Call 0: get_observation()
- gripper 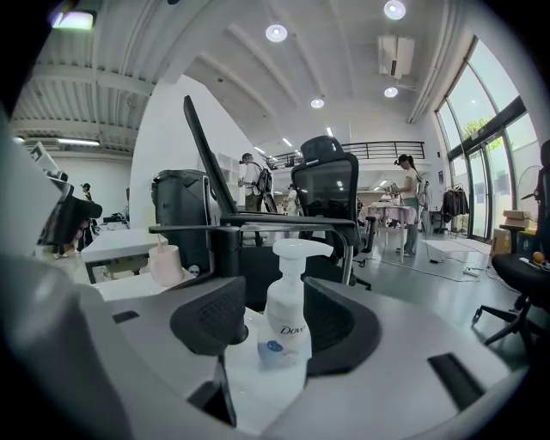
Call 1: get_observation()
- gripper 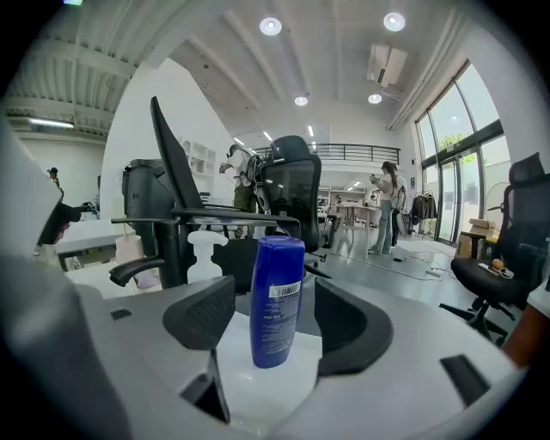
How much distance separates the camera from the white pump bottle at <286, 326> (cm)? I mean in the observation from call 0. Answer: 10.2cm
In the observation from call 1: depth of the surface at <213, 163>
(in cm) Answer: 282.6cm
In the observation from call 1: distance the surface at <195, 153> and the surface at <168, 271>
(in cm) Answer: 296.3cm
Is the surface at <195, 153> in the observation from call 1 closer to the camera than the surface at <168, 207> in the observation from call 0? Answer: no
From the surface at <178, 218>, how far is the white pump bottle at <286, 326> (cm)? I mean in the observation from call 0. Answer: 127.6cm
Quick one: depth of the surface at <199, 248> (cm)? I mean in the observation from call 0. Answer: 114.8cm
